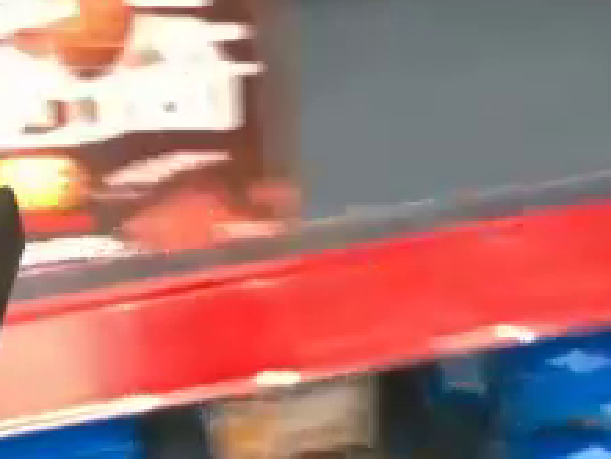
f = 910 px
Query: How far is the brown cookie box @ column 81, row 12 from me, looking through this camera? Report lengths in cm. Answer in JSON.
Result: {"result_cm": 21.4}
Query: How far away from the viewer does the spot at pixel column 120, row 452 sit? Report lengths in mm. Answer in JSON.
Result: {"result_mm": 604}
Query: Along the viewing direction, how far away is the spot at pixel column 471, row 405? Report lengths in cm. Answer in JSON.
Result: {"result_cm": 70.9}
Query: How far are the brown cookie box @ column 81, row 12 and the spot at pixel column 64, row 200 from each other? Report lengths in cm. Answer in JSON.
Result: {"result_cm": 5.7}
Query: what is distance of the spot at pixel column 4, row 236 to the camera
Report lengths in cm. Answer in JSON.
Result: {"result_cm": 12.1}
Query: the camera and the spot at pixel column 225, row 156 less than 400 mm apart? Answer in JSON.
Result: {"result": true}
